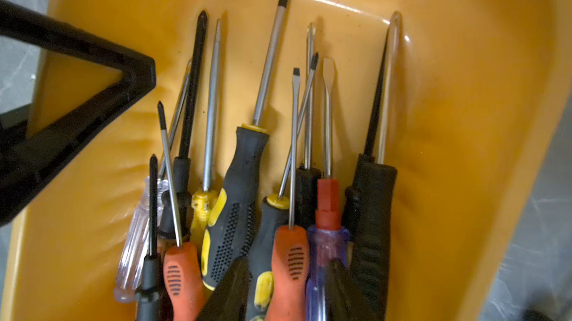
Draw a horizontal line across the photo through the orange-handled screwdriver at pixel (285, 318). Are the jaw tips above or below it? The jaw tips appear above the orange-handled screwdriver at pixel (285, 318) in the photo.
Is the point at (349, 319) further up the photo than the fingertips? No.
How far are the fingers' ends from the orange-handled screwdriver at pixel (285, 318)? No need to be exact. About 3 centimetres from the orange-handled screwdriver at pixel (285, 318).
